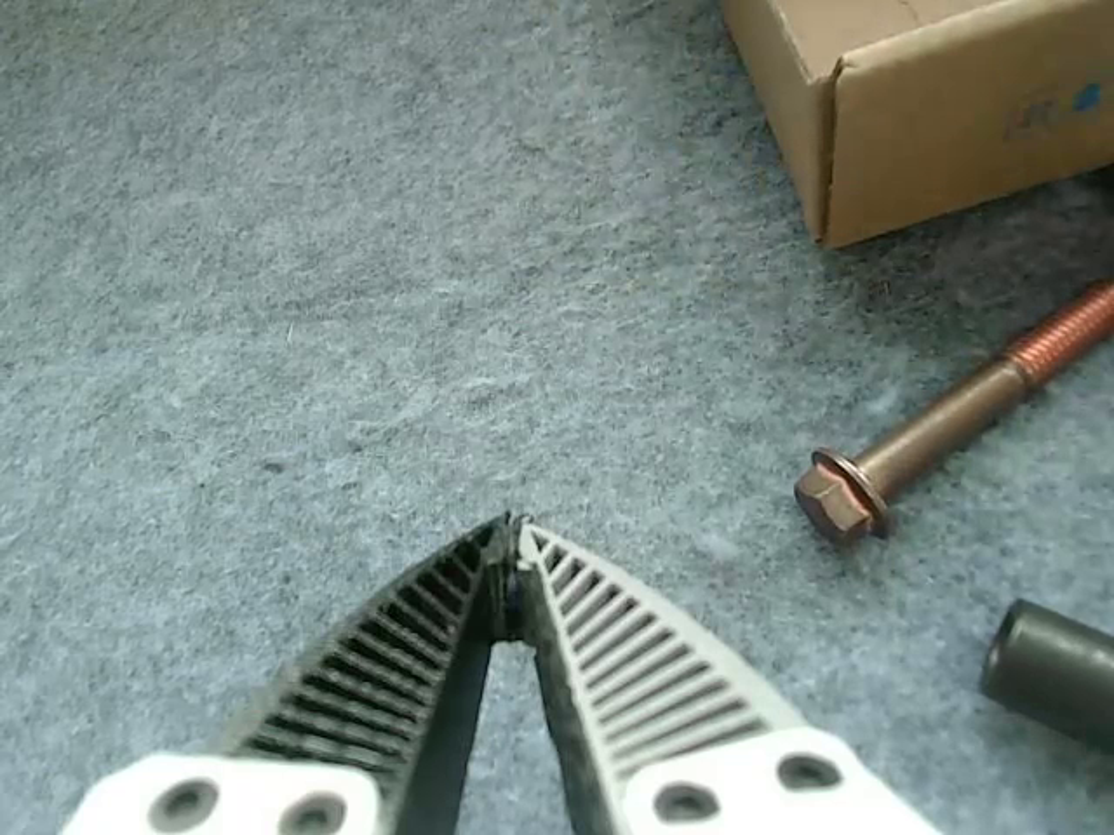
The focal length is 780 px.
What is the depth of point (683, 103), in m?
0.208
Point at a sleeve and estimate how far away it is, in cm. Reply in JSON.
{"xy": [1052, 670], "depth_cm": 12.4}
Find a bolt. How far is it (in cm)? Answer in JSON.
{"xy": [949, 418], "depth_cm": 14.9}
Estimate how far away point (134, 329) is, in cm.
24.4
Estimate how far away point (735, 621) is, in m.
0.156
